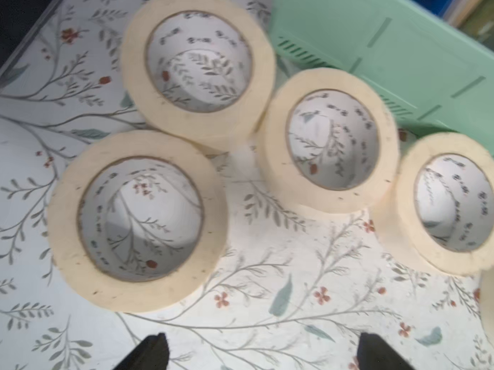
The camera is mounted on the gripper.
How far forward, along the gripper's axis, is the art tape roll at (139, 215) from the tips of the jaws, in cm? 11.0
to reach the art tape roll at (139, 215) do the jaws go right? no
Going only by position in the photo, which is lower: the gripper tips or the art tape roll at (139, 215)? the gripper tips
